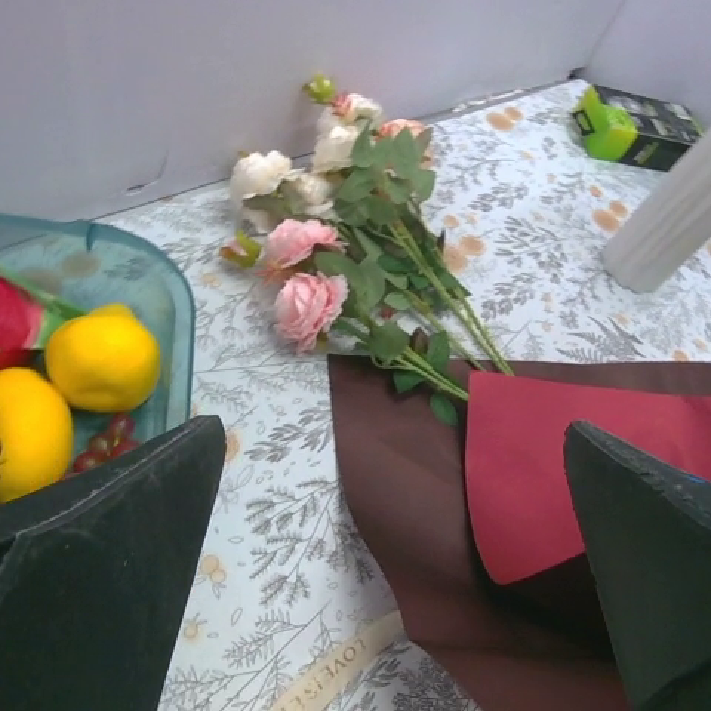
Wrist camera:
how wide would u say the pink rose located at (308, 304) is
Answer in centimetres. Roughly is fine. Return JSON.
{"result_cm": 5}
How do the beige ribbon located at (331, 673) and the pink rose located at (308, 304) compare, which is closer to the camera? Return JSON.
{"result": "beige ribbon"}
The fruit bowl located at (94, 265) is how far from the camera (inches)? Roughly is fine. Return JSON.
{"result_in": 17}
